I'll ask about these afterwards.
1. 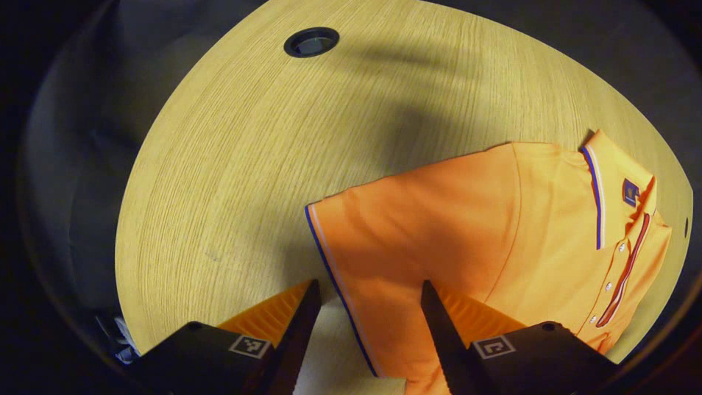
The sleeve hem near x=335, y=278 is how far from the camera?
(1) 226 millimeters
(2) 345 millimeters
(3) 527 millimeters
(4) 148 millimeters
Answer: 4
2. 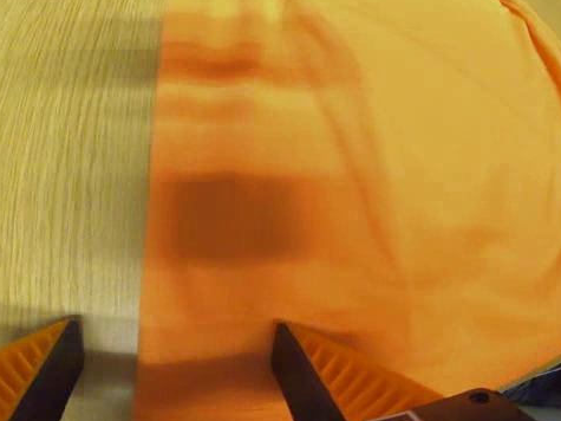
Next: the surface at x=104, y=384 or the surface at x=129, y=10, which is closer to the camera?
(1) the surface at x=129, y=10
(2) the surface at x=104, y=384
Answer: 2
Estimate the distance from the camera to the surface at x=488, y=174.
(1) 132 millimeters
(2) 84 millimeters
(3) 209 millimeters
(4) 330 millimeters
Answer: 3
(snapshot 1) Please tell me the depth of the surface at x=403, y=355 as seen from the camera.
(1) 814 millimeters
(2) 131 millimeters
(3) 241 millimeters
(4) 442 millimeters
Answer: 2
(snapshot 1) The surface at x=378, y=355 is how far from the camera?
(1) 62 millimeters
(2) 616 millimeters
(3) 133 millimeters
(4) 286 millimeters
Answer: 3
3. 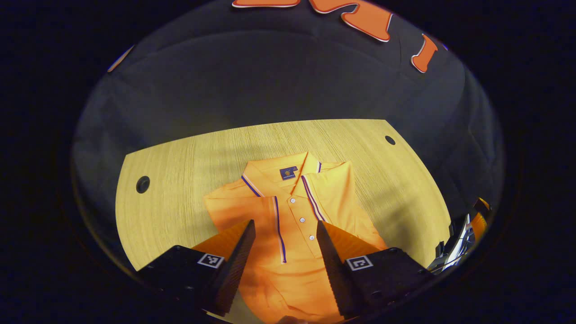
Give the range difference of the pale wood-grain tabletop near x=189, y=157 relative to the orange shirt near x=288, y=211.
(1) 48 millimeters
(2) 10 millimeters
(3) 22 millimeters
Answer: 1
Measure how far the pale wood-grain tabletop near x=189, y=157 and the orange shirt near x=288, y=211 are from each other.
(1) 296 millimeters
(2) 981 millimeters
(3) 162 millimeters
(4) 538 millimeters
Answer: 1
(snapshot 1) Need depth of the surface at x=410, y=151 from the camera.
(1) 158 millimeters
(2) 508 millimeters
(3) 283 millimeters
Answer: 1
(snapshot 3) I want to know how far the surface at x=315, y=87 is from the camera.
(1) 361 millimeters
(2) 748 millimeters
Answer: 1
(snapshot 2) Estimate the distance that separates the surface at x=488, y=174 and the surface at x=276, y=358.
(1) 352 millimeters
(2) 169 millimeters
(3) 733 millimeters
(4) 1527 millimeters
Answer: 2
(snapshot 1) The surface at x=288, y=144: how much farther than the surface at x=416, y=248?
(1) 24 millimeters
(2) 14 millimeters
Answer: 1
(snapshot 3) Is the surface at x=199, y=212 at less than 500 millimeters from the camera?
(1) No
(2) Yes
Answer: 2
